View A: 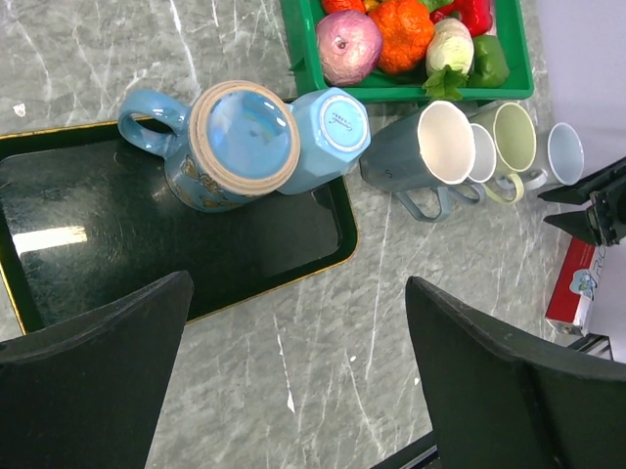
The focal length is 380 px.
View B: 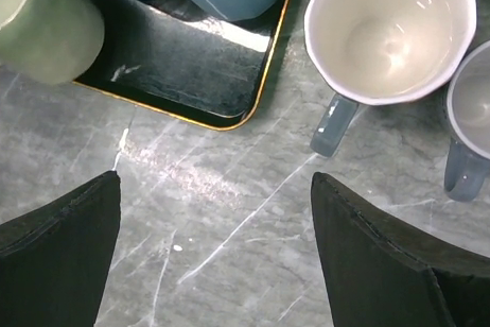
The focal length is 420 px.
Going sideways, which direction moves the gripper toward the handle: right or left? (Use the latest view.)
right
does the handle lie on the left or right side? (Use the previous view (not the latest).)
left
